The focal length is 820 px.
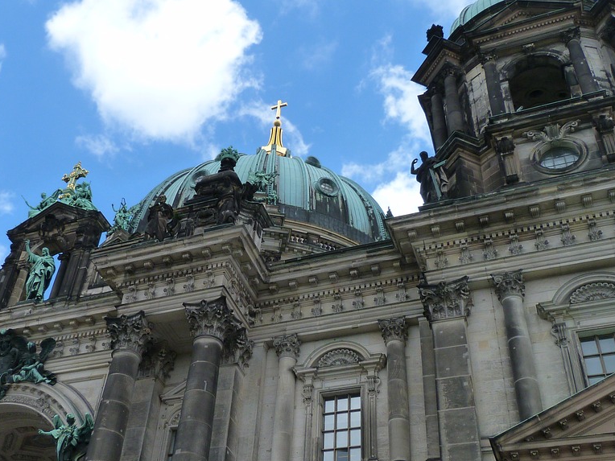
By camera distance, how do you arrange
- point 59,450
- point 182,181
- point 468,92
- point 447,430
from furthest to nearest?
point 182,181
point 468,92
point 59,450
point 447,430

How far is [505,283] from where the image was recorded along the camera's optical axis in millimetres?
20916

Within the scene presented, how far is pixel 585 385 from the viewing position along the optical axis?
1902 cm

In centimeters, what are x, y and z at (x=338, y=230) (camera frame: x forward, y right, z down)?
(4024, 148, 1)

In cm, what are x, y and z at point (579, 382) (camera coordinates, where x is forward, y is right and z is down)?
(1904, 612, 346)

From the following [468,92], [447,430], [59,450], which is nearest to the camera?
[447,430]

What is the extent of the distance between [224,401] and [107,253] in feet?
21.1

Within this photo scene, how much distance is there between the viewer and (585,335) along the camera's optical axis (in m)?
20.1

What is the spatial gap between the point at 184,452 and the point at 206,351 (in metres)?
2.93

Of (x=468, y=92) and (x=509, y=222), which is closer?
(x=509, y=222)

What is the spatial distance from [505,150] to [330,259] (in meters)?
6.01

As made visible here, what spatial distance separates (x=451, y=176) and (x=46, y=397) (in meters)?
14.4

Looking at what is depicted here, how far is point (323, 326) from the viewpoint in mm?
23175

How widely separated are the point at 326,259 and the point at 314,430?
5.07 meters

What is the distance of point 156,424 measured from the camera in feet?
74.6

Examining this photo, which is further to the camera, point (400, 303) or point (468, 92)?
point (468, 92)

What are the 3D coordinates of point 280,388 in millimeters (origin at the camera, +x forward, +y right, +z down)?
(22265, -741, 4339)

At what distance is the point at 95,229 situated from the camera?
104 ft

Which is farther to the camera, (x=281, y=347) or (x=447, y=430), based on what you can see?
(x=281, y=347)

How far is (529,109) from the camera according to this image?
26.0 m

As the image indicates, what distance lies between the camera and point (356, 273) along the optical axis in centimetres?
2357

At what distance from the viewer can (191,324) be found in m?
22.0

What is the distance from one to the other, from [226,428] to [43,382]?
783 centimetres
